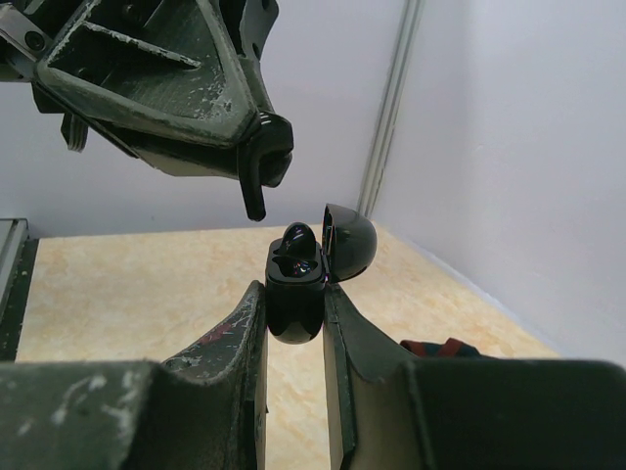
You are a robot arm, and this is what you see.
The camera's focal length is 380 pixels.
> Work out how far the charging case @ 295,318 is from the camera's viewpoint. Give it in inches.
5.0 inches
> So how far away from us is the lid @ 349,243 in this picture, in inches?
5.1 inches
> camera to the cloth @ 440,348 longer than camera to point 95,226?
nope
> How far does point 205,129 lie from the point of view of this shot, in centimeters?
10.6 centimeters
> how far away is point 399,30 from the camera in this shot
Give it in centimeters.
83.8 centimeters
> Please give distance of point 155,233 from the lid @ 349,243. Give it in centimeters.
66.9 centimeters
